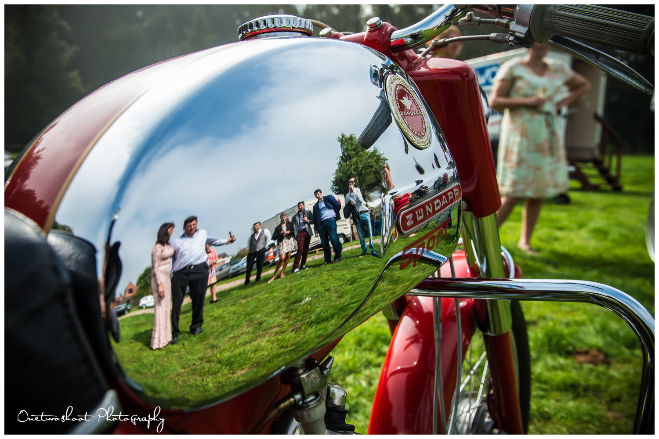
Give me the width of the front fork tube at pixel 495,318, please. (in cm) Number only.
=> 3.6
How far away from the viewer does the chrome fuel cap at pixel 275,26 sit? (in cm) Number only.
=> 59.6
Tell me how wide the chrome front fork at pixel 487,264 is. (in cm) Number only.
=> 5.2
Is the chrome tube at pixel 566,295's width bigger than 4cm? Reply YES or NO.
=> NO
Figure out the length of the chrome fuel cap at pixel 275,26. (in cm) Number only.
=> 7.5
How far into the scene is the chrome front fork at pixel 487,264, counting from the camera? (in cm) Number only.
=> 77.1
